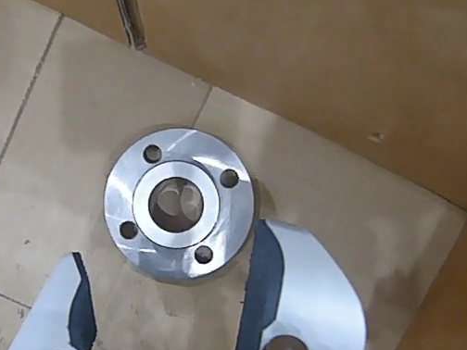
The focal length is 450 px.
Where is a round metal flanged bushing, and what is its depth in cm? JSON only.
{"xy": [181, 206], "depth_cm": 17.2}
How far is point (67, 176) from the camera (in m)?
0.18
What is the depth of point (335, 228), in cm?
18.0
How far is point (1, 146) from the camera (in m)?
0.18
